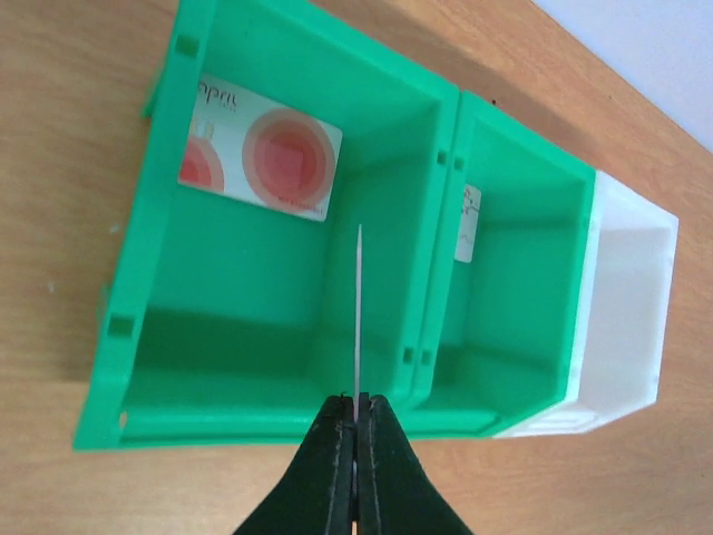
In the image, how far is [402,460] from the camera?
6.5 cm

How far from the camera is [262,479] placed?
238 millimetres

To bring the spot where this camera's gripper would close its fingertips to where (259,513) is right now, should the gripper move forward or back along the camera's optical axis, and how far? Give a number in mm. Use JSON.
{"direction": "back", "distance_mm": 42}

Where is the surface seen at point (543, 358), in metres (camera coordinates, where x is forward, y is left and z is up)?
(0.261, -0.114, -0.056)

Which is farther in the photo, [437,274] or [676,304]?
[676,304]

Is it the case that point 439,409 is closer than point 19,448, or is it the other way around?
point 19,448

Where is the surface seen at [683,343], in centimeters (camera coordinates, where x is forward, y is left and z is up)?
(52.5, -40.2, -9.7)

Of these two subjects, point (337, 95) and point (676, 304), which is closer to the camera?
point (337, 95)

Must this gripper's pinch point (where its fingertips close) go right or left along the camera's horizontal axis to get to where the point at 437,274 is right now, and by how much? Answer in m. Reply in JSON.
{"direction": "right", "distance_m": 0.036}

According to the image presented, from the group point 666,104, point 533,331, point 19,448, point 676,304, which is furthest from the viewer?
point 676,304

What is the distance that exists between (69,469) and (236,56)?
0.644ft

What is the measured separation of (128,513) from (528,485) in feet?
1.026

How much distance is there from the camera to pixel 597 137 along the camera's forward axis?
15.93 inches

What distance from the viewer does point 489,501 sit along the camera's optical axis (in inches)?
13.49

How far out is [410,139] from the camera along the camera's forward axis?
0.208 metres

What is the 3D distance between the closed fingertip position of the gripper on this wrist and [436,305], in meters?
0.105

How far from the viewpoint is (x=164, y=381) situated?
7.62 inches

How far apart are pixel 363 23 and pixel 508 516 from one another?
1.264ft

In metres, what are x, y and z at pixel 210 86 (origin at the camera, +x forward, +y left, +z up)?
(0.207, 0.068, 0.085)

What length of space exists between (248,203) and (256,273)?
1.45 inches

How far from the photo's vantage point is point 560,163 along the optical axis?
245mm

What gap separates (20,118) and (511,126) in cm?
22.0

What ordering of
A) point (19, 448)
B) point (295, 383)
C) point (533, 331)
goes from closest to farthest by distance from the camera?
point (19, 448) < point (295, 383) < point (533, 331)

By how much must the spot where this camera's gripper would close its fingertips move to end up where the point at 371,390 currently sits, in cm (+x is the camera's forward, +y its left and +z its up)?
(9.8, -0.8, -2.2)

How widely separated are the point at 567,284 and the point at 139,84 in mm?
251

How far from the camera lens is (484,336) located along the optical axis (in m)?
0.297

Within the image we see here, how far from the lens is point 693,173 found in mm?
522
